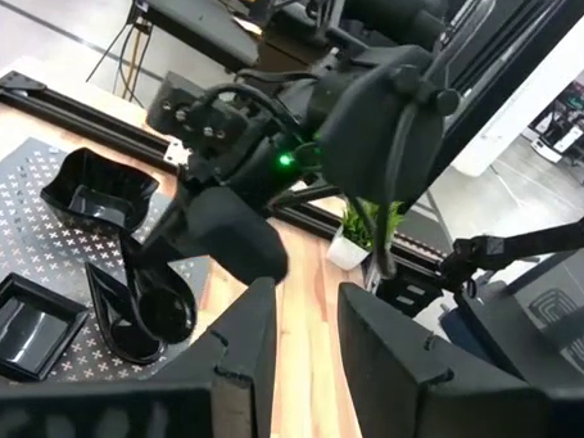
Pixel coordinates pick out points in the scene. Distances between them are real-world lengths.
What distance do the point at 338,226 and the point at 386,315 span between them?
2.687ft

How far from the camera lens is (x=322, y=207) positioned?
36.78 inches

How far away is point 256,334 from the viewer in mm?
73

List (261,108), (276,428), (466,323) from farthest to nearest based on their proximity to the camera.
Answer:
1. (466,323)
2. (276,428)
3. (261,108)

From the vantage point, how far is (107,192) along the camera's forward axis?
422mm

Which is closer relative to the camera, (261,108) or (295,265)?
(261,108)

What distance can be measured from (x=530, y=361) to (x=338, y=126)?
1529 millimetres

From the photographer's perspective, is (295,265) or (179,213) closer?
(179,213)

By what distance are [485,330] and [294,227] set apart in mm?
938

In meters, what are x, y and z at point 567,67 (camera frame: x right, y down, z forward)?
(2.320, -1.275, 3.590)

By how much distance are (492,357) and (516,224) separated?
2.924 m

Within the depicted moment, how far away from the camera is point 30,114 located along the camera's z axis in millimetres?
680

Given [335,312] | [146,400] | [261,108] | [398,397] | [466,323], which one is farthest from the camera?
[466,323]

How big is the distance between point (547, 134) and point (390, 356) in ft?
20.513

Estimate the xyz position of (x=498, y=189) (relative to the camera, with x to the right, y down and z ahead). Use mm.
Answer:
(2138, -304, 4391)

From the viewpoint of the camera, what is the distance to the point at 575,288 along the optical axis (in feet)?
5.181

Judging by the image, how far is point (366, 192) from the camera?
211 mm

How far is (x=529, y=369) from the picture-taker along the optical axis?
4.488 ft

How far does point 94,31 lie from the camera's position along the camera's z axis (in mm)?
2836

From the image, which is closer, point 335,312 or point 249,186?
point 249,186

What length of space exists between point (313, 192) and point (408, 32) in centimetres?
55.0

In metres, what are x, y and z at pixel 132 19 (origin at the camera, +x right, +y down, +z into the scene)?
(-0.416, -0.519, 1.069)

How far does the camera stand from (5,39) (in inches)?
90.79
